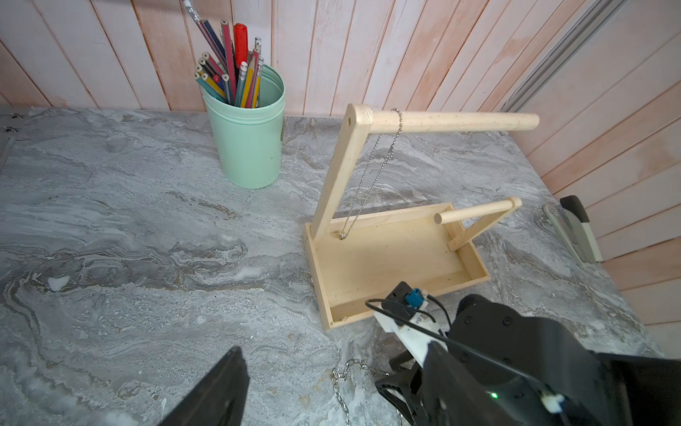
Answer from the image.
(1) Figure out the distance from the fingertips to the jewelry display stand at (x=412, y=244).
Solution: About 0.379 m
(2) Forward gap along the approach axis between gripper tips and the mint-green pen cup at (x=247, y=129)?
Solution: About 0.273 m
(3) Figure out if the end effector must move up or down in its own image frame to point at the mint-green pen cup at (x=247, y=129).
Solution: Up
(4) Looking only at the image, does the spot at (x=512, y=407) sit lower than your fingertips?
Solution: Yes
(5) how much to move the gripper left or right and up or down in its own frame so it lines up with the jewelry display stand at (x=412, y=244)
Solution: Right: 0.146 m; down: 0.155 m
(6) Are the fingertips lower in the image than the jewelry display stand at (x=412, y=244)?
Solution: Yes
